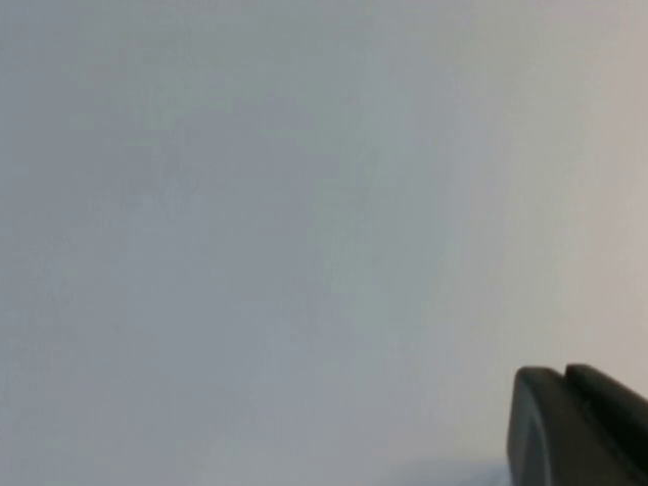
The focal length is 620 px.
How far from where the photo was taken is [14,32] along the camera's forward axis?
45.3cm

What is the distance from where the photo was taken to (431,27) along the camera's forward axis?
463mm

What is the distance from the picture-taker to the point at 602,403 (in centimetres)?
9.6

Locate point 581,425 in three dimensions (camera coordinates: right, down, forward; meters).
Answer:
(0.036, 0.026, 0.088)

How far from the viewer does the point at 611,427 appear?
0.298 ft

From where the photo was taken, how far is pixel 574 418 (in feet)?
0.30

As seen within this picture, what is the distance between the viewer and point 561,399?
0.314 ft

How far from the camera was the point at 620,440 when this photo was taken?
3.47 inches

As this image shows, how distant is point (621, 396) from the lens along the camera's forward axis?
9.9cm

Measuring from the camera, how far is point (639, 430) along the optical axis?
3.45 inches
